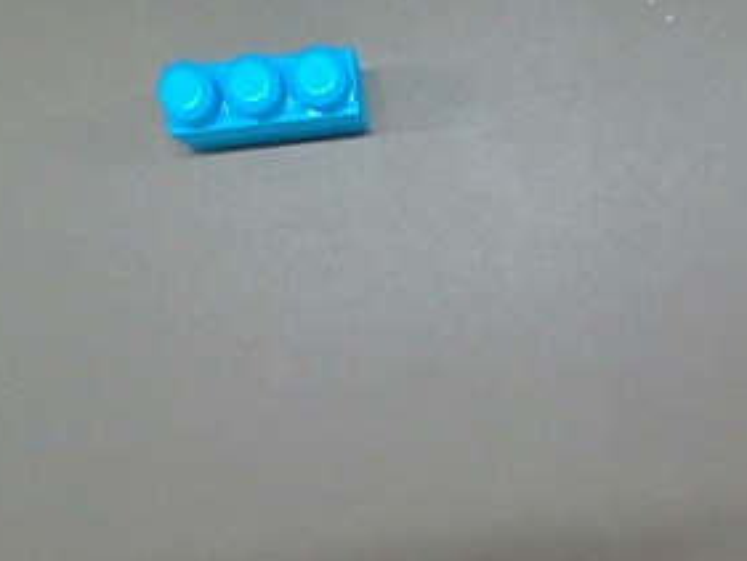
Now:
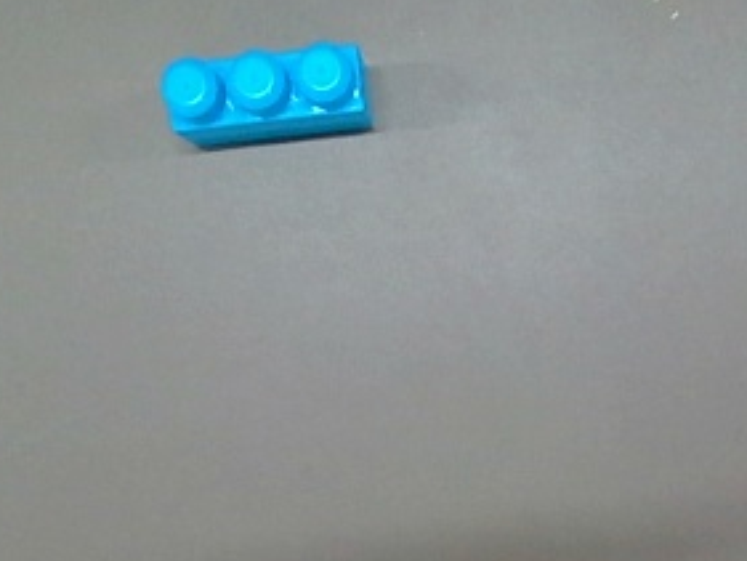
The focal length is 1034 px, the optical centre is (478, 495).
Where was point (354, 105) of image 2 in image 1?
[350, 108]
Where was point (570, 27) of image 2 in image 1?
[565, 30]
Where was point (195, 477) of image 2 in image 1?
[192, 480]
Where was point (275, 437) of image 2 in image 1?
[272, 440]
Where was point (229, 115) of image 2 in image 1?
[226, 118]
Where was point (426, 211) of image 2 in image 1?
[422, 214]
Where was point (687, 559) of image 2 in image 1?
out of view
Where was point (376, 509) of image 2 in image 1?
[373, 511]
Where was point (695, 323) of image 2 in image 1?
[691, 324]
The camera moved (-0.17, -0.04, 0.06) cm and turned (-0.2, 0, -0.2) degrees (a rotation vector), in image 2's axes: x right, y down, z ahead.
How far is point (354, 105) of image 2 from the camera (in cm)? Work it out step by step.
Match in image 1: (350, 108)
Lens distortion: small
With the camera's turn undone = (350, 108) rotated by (0.2, 0, 0.2) degrees = (351, 103)
Parallax in x = 351 - 354 = -3 px, too small to triangulate
Estimated depth ≈ 49.8 cm
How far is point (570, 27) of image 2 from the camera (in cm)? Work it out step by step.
Match in image 1: (565, 30)
Lens distortion: small
With the camera's turn undone = (565, 30) rotated by (0.2, 0, 0.2) degrees = (567, 26)
Parallax in x = 567 - 570 = -3 px, too small to triangulate
Estimated depth ≈ 51.7 cm
